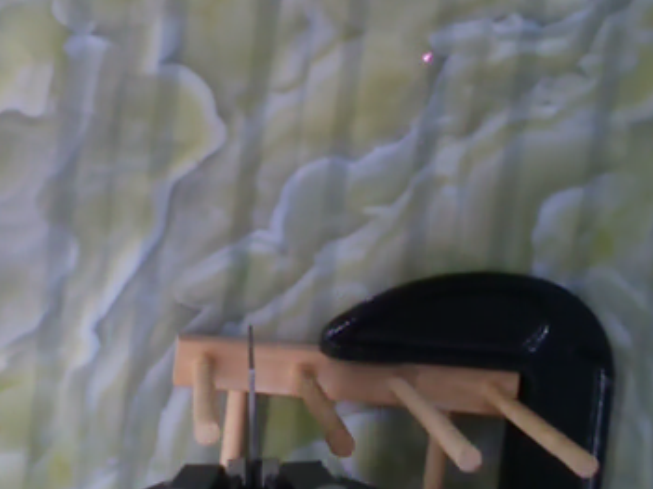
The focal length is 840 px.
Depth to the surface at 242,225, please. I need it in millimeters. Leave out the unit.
375
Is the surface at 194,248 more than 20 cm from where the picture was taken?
yep
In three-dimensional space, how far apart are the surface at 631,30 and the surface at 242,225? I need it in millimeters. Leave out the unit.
198
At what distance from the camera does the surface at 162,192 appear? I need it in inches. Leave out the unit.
14.5
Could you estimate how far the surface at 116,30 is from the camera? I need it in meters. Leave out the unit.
0.357
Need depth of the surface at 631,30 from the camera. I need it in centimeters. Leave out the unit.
39.5
